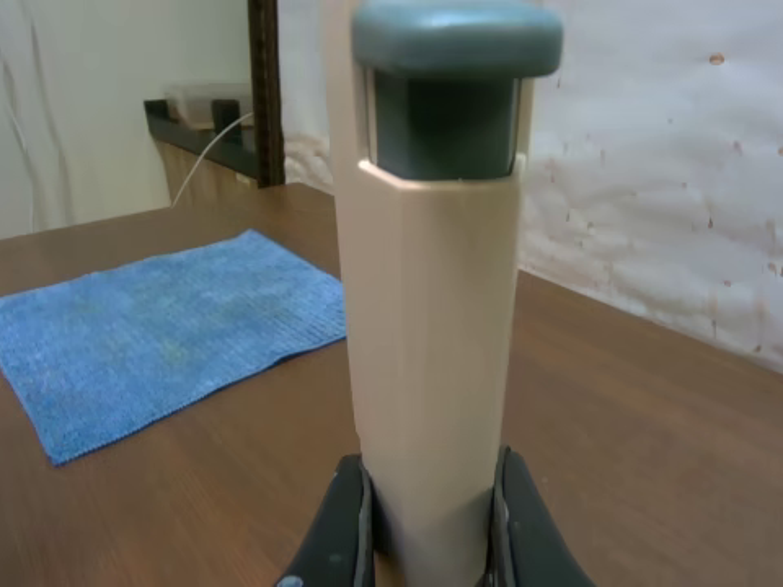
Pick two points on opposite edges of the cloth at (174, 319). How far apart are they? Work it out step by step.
True size: about 30.5 cm
Edges: (12, 388), (308, 264)
Size in pixels = sqrt((308 - 12)^2 + (388 - 264)^2) = 321 px
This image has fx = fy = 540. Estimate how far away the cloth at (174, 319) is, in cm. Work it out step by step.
Distance from the camera = focal length * true size / size in pixels = 540 * 30.5 / 321 = 51.3 cm
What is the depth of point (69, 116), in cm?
138.0
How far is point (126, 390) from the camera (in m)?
0.423
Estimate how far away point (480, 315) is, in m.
0.067
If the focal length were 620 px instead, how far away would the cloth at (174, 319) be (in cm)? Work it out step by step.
Distance from the camera = focal length * true size / size in pixels = 620 * 30.5 / 321 = 58.9 cm
